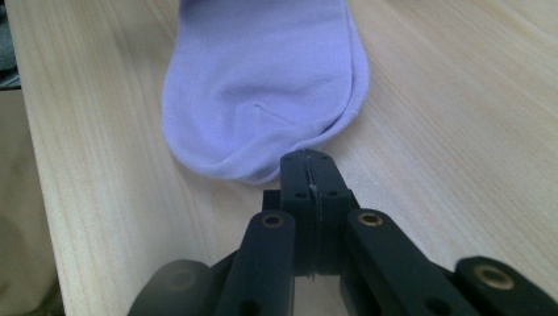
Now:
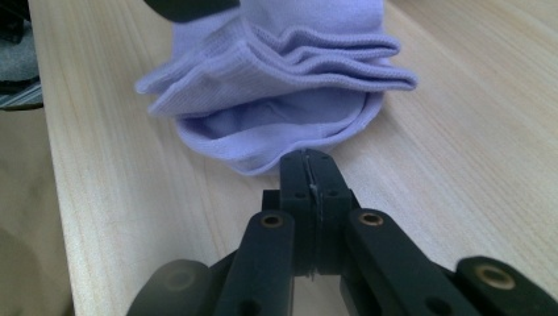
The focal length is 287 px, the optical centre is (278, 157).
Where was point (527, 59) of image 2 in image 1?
[469, 25]
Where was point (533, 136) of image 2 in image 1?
[470, 91]
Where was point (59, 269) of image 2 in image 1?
[45, 242]
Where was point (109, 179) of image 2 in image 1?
[85, 142]
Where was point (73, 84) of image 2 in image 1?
[48, 56]
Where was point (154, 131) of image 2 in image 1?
[127, 97]
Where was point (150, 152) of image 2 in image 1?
[124, 116]
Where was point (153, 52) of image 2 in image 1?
[126, 24]
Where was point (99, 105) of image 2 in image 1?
[74, 75]
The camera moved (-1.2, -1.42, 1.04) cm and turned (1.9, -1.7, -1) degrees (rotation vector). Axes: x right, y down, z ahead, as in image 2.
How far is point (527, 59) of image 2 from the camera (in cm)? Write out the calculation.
Same point in image 1: (469, 25)
Lens distortion: small
Corrected for the turn = (469, 25) rotated by (-1.9, 1.7, 1) degrees = (481, 37)
Shift in x = 481 - 527 = -46 px
Pixels from centre = 481 - 278 = 203 px
Depth = (focal length * move right - pixels from centre * move ahead) / shift = (287 * (-1.2) - 203 * 1.04) / (-46) = (-344.4 - 211.12) / (-46) = -555.52 / (-46) = 12.1 cm
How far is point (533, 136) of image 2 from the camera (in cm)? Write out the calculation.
Same point in image 1: (470, 91)
Lens distortion: small
Corrected for the turn = (470, 91) rotated by (-1.9, 1.7, 1) degrees = (482, 103)
Shift in x = 482 - 533 = -51 px
Pixels from centre = 482 - 278 = 204 px
Depth = (focal length * move right - pixels from centre * move ahead) / shift = (287 * (-1.2) - 204 * 1.04) / (-51) = (-344.4 - 212.16) / (-51) = -556.56 / (-51) = 10.9 cm
